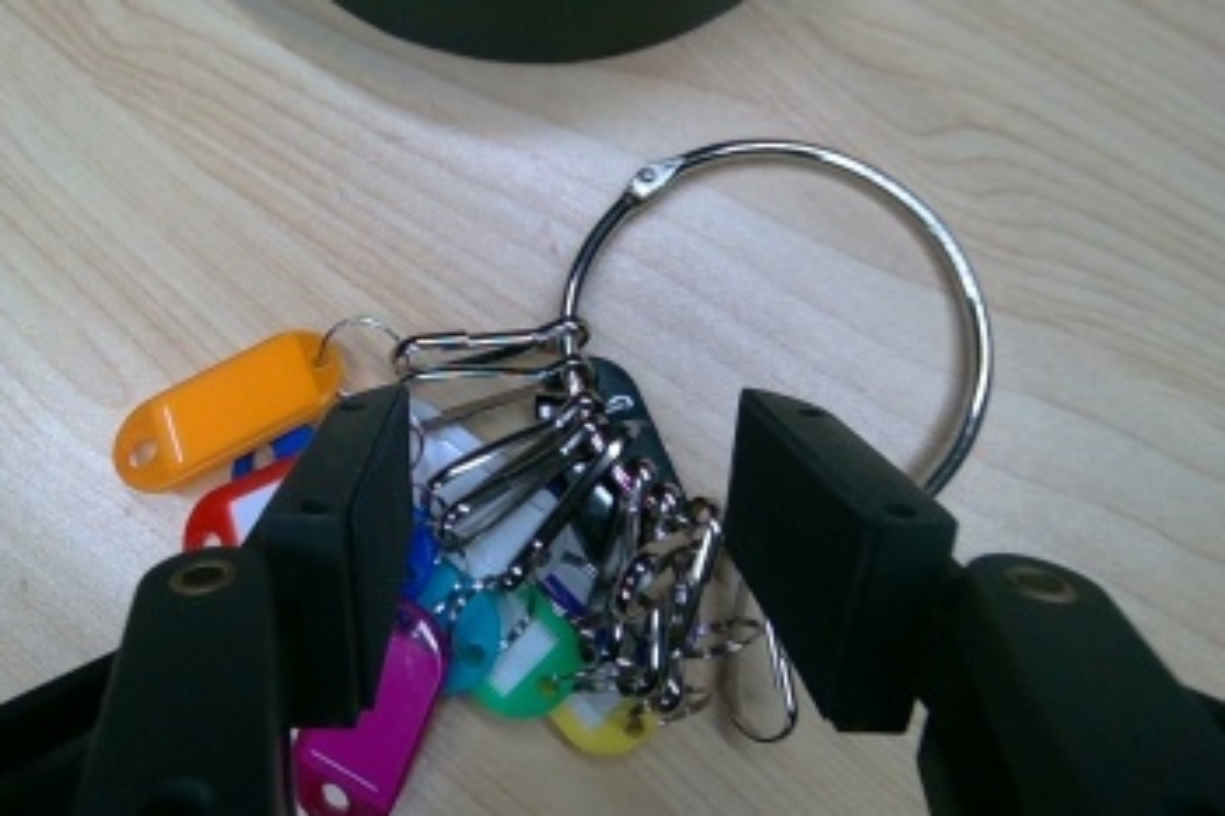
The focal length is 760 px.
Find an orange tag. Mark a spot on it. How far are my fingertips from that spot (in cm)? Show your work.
Where the fingertips would meet: at (569, 464), depth ~ 11.2 cm
Orange tag: at (267, 393), depth ~ 14.6 cm
Forward = object depth - fingertip depth = 14.6 - 11.2 = 3.4 cm
Right of the fingertips ~ -5.5 cm
Down from the fingertips ~ -1.1 cm
Distance = sqrt(forward**2 + right**2 + down**2) = sqrt(3.4**2 + (-5.5)**2 + (-1.1)**2) = 6.6 cm
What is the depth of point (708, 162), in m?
0.16
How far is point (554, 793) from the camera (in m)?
0.14
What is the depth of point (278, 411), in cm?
14.5
